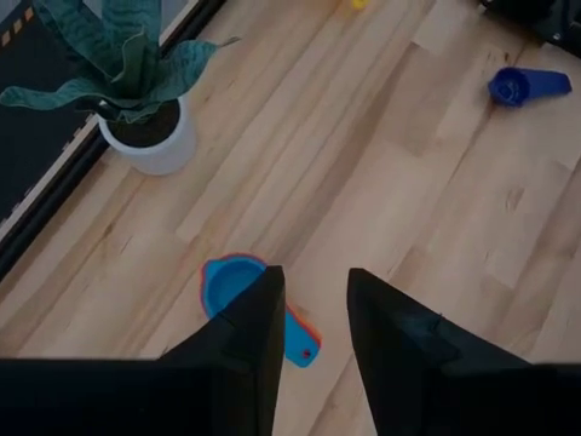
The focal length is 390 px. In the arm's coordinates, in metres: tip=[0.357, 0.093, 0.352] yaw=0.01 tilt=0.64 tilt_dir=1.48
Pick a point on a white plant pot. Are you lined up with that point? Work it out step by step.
White plant pot: at (157, 159)
Spot straight below the gripper: (277, 327)
Gap right in the picture ≈ -0.135 m
Gap up in the picture ≈ 0.179 m
Picture right, in the arm's axes = (cos(yaw), sin(yaw)) = (cos(0.01), sin(0.01)) = (1.000, 0.010)
Picture up, in the arm's axes = (-sin(yaw), cos(yaw)) = (-0.010, 1.000)
Move = gap right × picture right + gap up × picture up = -0.135 × (1.000, 0.010) + 0.179 × (-0.010, 1.000) = (-0.137, 0.178) m
Target = tip + move = (0.357, 0.093) + (-0.137, 0.178) = (0.220, 0.271) m
Length of the move = √((-0.137)² + 0.178²) = 0.225 m
Lined up (within 0.02 m)? 0.225 ≥ 0.02, so no
